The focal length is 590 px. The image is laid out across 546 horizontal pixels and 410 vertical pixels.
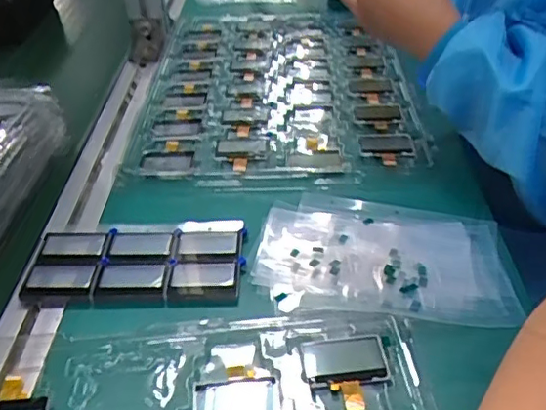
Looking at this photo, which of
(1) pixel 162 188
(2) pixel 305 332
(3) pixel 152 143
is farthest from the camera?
(3) pixel 152 143

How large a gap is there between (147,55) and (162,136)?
0.188m

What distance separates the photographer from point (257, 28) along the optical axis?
28.95 inches

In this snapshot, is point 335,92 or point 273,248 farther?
point 335,92

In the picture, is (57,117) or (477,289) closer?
(477,289)

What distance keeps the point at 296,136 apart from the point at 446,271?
0.192 metres

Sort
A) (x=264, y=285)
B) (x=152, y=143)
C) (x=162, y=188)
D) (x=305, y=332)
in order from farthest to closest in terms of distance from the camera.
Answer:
(x=152, y=143)
(x=162, y=188)
(x=264, y=285)
(x=305, y=332)

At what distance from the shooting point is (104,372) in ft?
1.106

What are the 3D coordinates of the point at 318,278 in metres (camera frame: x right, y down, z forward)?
(0.030, 0.049, 0.388)

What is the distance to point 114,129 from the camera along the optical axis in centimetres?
56.0

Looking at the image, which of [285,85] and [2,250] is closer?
[2,250]

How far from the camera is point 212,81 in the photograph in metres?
0.620

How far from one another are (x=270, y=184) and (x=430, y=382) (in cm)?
20.8

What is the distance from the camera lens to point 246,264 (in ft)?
1.309

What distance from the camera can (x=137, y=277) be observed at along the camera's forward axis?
0.393m

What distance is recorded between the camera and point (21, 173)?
45.8cm

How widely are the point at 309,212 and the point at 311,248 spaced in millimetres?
44

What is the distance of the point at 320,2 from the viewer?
2.558ft

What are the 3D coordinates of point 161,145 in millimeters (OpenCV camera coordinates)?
(-99, -53, 524)

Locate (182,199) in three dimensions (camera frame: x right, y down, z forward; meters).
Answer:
(-0.073, -0.004, 0.475)

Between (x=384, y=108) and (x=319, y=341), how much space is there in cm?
27.6

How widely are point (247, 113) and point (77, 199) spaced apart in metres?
0.180

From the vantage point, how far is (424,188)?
456mm
